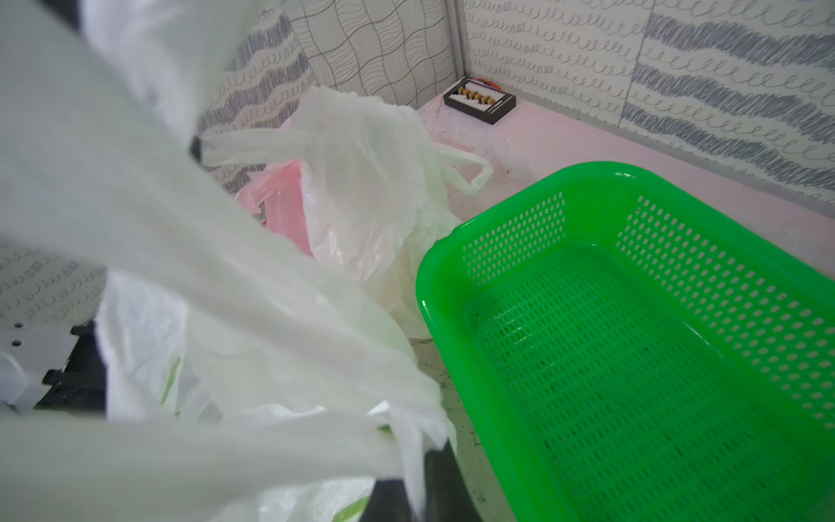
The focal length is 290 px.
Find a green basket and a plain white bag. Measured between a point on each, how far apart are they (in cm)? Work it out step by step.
Green basket: pixel (633, 332), depth ≈ 30.4 cm
Plain white bag: pixel (375, 169), depth ≈ 25.2 cm
Difference in the image plane ≈ 29.8 cm
Depth difference = 30.4 − 25.2 = 5.2 cm
Total distance = √(difference in the image plane² + depth difference²) = √(29.8² + 5.2²) = 30.3 cm
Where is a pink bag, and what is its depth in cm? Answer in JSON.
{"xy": [274, 187], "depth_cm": 36.5}
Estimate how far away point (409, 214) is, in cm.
26.2
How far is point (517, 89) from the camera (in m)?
0.624
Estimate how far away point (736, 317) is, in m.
0.256
